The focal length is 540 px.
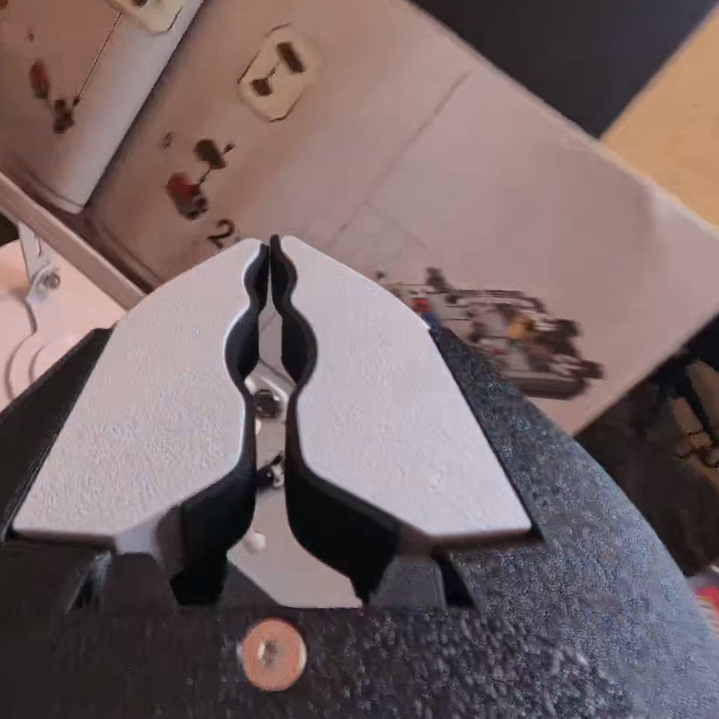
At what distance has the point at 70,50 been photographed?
154 millimetres

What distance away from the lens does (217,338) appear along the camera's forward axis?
91mm

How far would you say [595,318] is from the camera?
172 millimetres

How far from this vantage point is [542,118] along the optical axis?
0.16 m

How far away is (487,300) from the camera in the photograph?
172 mm

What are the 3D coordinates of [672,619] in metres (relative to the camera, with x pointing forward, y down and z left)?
(0.067, 0.025, -0.031)

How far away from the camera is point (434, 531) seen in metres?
0.07

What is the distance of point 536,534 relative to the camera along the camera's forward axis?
72 millimetres

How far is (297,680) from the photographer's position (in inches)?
2.09

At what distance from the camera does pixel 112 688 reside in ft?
0.16
